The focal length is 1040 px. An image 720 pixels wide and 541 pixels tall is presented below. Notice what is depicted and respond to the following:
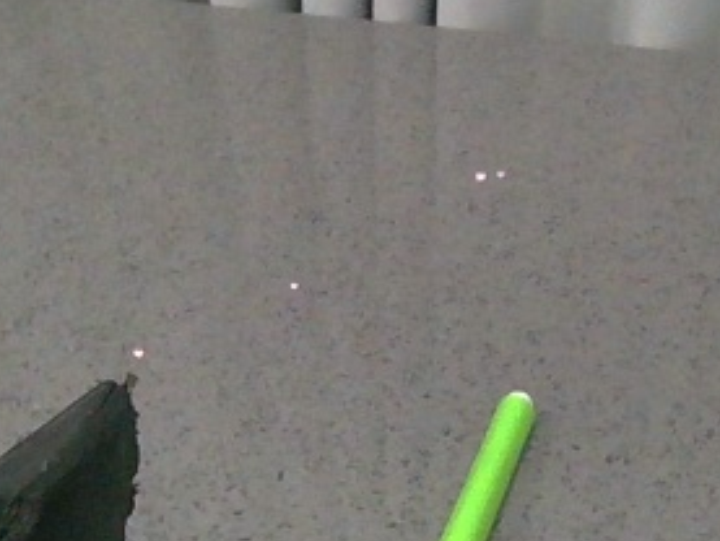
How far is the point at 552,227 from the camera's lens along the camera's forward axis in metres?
0.526

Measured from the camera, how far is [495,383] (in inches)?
17.16

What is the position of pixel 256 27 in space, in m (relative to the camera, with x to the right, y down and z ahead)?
(-0.073, -0.172, 0.733)

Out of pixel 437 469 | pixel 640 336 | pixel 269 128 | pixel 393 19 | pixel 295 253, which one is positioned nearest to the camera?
pixel 437 469

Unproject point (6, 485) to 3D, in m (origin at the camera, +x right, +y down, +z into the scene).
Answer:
(-0.028, 0.017, 0.085)

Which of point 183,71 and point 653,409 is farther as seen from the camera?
point 183,71

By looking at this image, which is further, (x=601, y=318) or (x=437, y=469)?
(x=601, y=318)

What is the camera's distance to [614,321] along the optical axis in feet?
1.530

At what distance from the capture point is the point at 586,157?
585 millimetres

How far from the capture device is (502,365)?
0.446 m

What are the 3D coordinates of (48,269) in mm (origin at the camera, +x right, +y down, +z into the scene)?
(-146, -1, 505)

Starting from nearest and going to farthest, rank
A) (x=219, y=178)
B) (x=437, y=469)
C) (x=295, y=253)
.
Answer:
(x=437, y=469) → (x=295, y=253) → (x=219, y=178)

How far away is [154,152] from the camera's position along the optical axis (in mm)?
591

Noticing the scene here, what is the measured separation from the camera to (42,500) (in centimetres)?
8.5

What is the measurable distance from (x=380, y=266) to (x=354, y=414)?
0.099 m

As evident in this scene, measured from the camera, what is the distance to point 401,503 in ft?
1.268

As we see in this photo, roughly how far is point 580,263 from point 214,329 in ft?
0.580

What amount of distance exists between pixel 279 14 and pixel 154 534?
0.464m

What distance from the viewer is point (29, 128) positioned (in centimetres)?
61.4

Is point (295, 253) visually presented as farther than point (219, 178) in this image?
No

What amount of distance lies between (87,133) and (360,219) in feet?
0.597

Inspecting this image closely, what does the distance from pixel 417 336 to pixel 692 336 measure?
0.123 meters

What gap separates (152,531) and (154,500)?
1.4 centimetres
